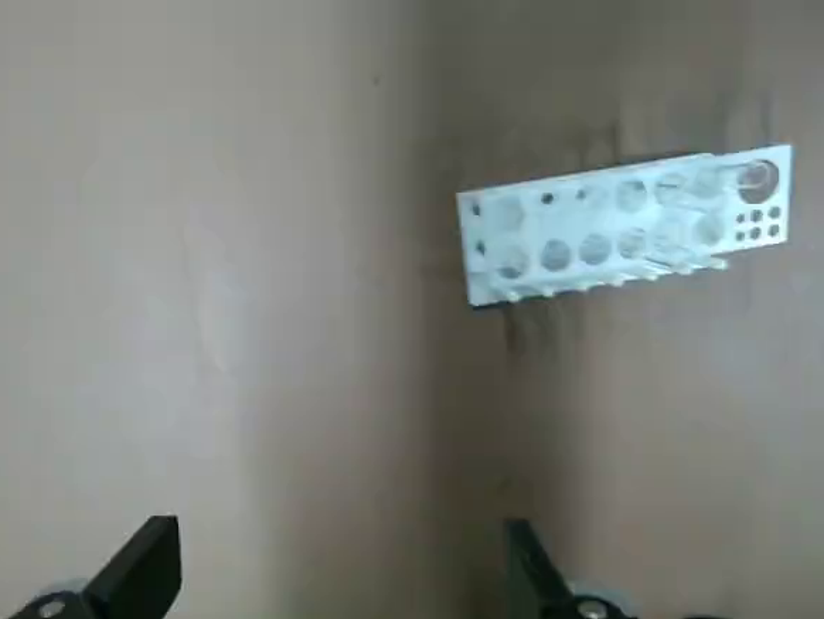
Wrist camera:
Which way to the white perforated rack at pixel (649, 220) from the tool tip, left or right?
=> Right
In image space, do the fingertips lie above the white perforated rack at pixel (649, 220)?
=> No
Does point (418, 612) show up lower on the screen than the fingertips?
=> Yes
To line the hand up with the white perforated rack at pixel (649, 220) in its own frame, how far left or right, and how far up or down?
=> Right: 20.2 cm / up: 11.1 cm
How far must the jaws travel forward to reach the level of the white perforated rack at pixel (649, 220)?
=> 25.6 cm
